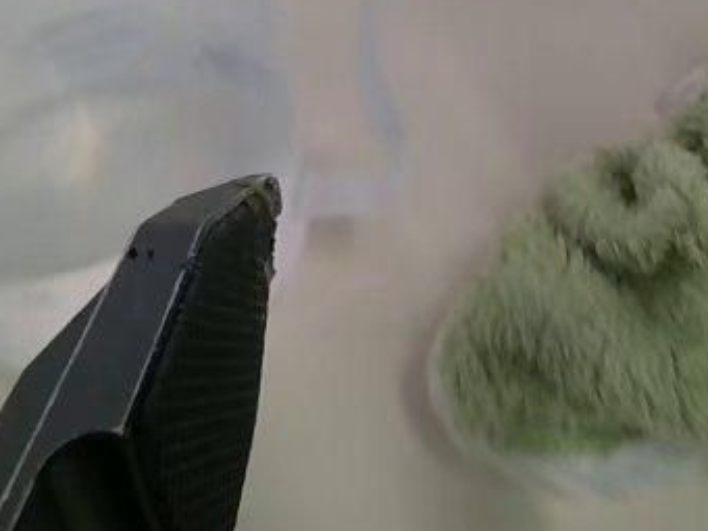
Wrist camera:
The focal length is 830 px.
Please report the distance between the lens and the point at (419, 434). (Unit: cm)
Somewhere near 15.7 cm.
Please report the distance between the lens and the point at (706, 317). (Unit: cm)
Somewhere near 13.2 cm.
Please report the distance between the lens and the point at (173, 253). (Unit: cm)
Somewhere near 7.5 cm.
Please report the distance between the lens and the point at (521, 484). (Unit: cm)
Somewhere near 14.9 cm.
